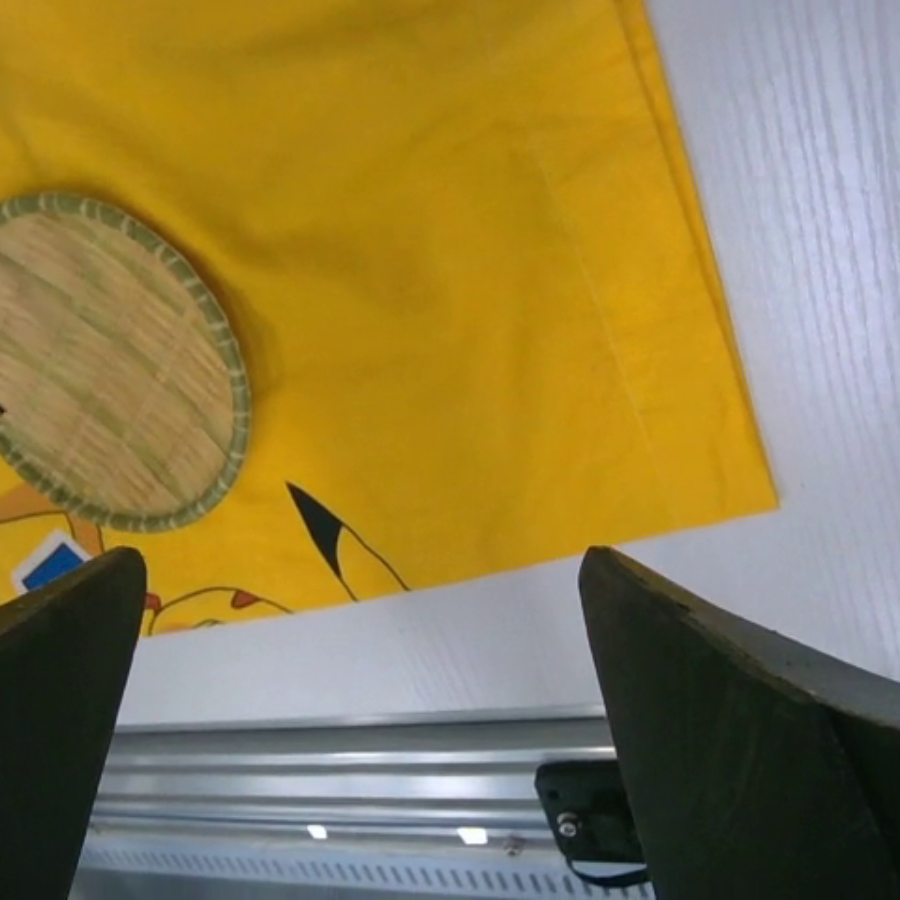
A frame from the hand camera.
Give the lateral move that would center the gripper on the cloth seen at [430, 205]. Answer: 25 millimeters to the right.
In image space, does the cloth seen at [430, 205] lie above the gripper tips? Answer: Yes.
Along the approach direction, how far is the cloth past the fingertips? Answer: 186 millimeters.
